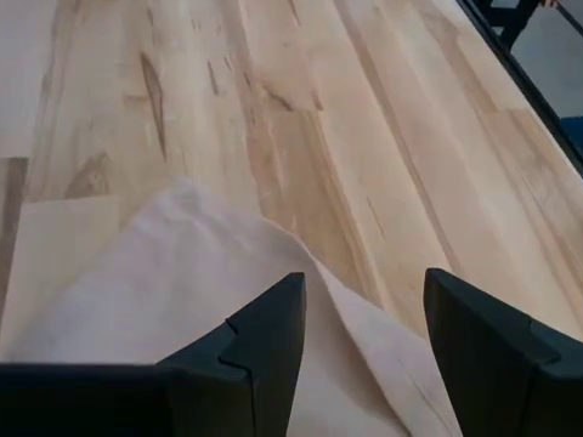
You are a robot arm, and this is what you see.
Input: Okay, the spot at pixel (17, 120) versus the spot at pixel (437, 92): which one's closer to the camera?
A. the spot at pixel (17, 120)
B. the spot at pixel (437, 92)
Output: A. the spot at pixel (17, 120)
Input: Along the viewing direction, how far away is the spot at pixel (62, 66)?
A. 271.5 centimetres
B. 126.3 centimetres
C. 27.3 centimetres
D. 58.7 centimetres
Output: C. 27.3 centimetres
Input: how far the spot at pixel (437, 92) from the spot at pixel (62, 66)
A. 17.4 centimetres
B. 11.2 centimetres
C. 27.0 centimetres
Output: C. 27.0 centimetres
Input: Find the depth of the spot at pixel (241, 232).
A. 11.5 centimetres
B. 3.2 centimetres
C. 21.8 centimetres
D. 6.1 centimetres
Output: C. 21.8 centimetres
Input: Work out how far the spot at pixel (241, 142) is from the camera's viewpoint.
A. 58.5 centimetres
B. 38.6 centimetres
C. 25.5 centimetres
Output: C. 25.5 centimetres
